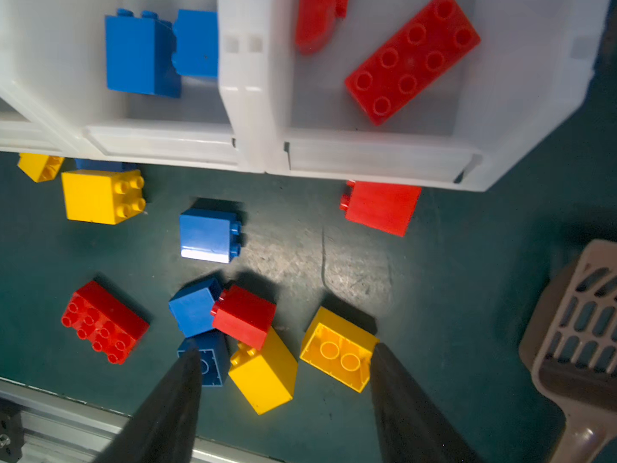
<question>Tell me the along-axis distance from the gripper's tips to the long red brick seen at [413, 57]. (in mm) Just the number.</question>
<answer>107</answer>
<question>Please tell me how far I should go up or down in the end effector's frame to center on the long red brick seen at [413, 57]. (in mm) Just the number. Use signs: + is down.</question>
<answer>-81</answer>
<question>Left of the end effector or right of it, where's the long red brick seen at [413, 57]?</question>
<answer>right</answer>
